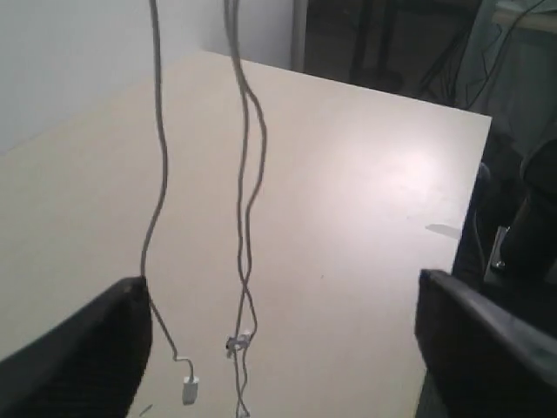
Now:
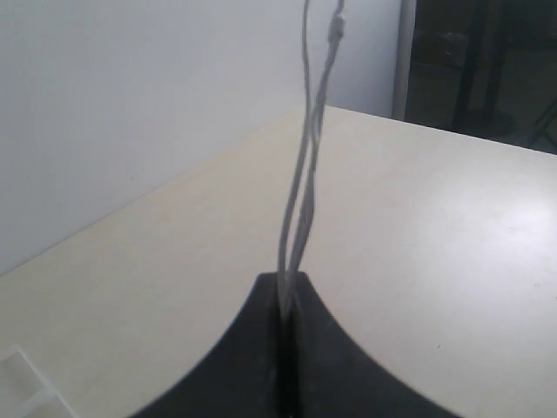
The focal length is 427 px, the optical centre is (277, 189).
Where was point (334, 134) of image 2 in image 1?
[229, 85]
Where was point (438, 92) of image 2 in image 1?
[336, 51]
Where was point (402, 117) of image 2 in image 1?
[302, 71]
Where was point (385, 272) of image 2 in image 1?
[277, 216]
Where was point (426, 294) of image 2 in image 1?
[313, 233]
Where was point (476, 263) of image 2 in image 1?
[359, 202]
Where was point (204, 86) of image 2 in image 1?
[80, 28]
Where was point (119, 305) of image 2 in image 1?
out of view
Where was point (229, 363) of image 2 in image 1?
on the gripper
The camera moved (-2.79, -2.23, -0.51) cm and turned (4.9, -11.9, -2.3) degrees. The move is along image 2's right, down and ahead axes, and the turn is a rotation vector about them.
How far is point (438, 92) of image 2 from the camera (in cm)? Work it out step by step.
Same point in image 1: (336, 51)
Lens distortion: small
Corrected for the turn = (336, 51) rotated by (-4.9, 11.9, 2.3) degrees = (433, 89)
Disparity in x = 433 − 438 = -5 px, too small to triangulate
Depth ≈ 260.6 cm
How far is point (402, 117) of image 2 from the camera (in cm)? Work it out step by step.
Same point in image 1: (302, 71)
Lens distortion: small
Corrected for the turn = (302, 71) rotated by (-4.9, 11.9, 2.3) degrees = (396, 109)
Disparity in y = 109 − 117 = -8 px, too small to triangulate
Depth ≈ 153.7 cm
